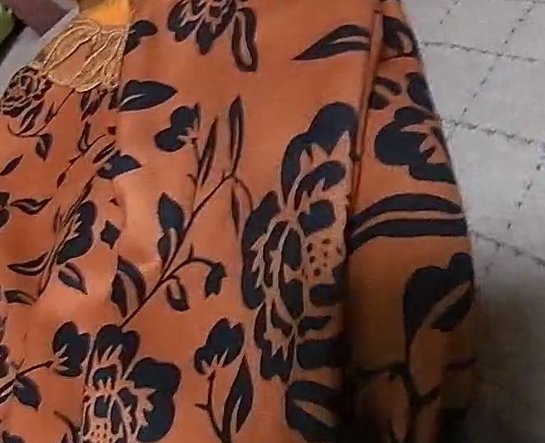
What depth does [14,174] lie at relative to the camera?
0.345 metres

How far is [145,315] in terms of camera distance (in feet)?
0.572

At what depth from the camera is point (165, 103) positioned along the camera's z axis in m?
0.197

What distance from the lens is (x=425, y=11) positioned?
0.170m

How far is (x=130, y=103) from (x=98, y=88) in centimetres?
13.4

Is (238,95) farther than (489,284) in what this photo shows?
Yes

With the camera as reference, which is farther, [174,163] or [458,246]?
[174,163]

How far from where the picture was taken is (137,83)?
0.210 metres

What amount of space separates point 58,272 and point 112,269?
40 mm

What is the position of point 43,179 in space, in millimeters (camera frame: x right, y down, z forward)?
(-154, -32, 315)

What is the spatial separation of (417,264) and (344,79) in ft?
0.194

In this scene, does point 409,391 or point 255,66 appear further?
point 255,66

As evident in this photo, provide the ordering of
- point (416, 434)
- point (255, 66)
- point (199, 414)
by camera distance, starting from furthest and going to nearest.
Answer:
point (255, 66), point (199, 414), point (416, 434)

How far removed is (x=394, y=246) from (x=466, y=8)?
0.099 meters

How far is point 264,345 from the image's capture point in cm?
12.7

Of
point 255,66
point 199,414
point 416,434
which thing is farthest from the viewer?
point 255,66

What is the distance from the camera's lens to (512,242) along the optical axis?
114mm

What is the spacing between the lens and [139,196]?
19.1 centimetres

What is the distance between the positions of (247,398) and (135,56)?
164mm

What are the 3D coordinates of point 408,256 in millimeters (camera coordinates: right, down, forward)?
(32, 8, 116)

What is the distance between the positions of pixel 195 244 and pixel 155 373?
4.4cm

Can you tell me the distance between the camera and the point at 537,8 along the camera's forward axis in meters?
0.140

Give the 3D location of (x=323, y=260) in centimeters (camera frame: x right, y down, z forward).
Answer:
(1.2, 0.9, 12.1)
